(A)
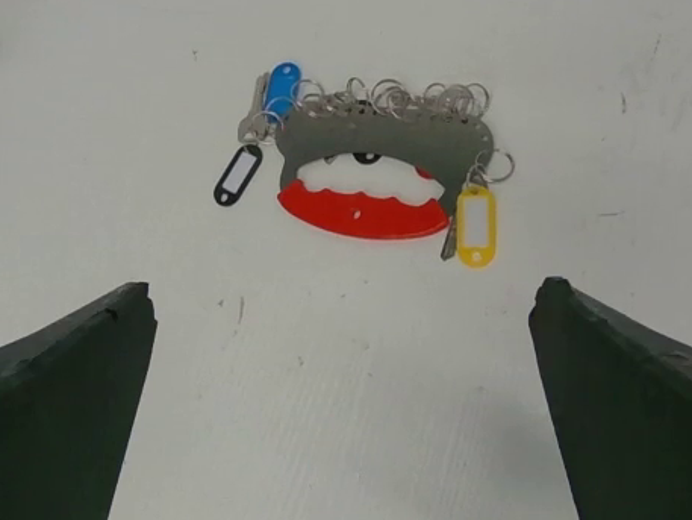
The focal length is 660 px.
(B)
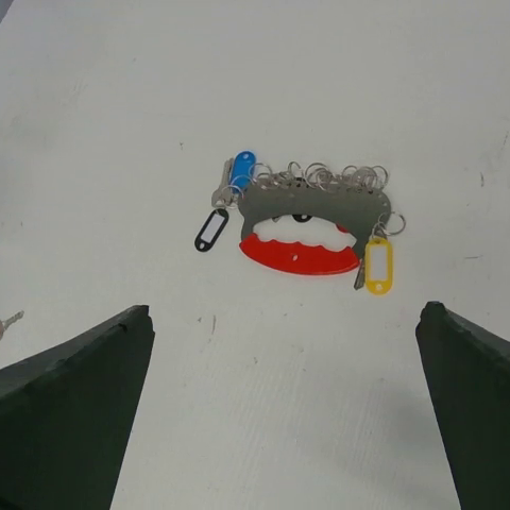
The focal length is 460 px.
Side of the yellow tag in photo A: right.
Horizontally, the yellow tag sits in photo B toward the right.
